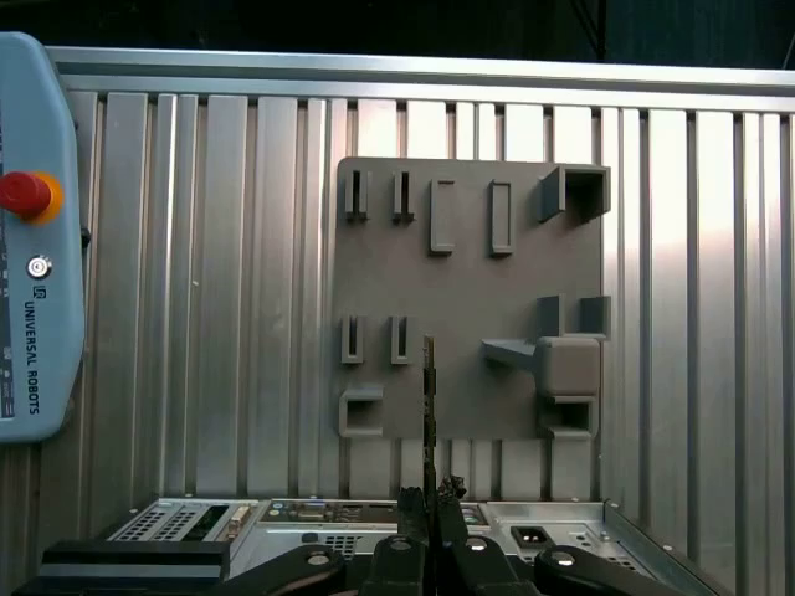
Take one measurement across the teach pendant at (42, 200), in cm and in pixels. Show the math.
True size ≈ 28.3 cm
Opposite edges: (42, 45), (42, 438)
Apparent size = 438 - 45 = 393 px
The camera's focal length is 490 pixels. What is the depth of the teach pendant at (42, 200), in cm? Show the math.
Depth = focal length × true size / apparent size = 490 × 28.3 / 393 = 35.3 cm
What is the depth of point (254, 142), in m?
0.388
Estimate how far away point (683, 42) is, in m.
1.235
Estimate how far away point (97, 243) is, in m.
0.379
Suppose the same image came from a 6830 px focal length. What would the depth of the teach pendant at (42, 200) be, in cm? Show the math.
Depth = focal length × true size / apparent size = 6830 × 28.3 / 393 = 491.8 cm
